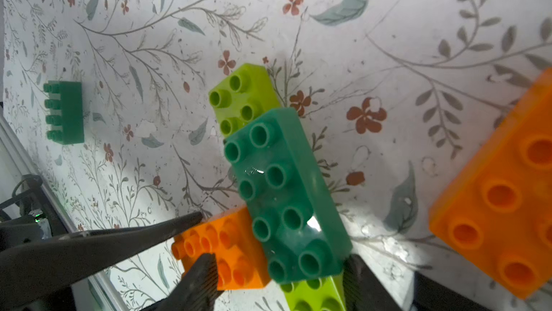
depth of the orange brick at column 232, row 250
A. 117 mm
B. 66 mm
A

Starting from the current fingertip position, how should the arm move in the gripper frame to reach the dark green brick at column 285, row 189?
A. 2 mm to the right, 22 mm up, 19 mm forward
B. 2 mm to the right, 22 mm down, 19 mm forward
A

If the jaws kept going straight ahead, would they pass within 10 mm of the orange brick at column 232, row 250?
A. No
B. Yes
A

